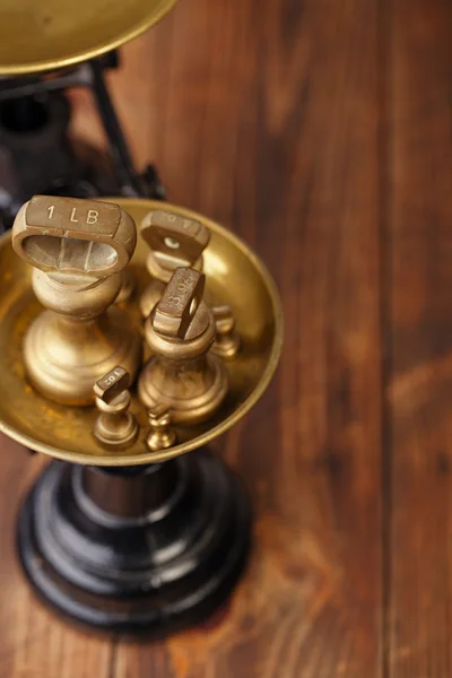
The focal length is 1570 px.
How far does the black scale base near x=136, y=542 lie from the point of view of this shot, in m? 0.738 meters
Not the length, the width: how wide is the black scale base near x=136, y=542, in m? 0.110 meters
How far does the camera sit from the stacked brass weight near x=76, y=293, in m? 0.578 meters
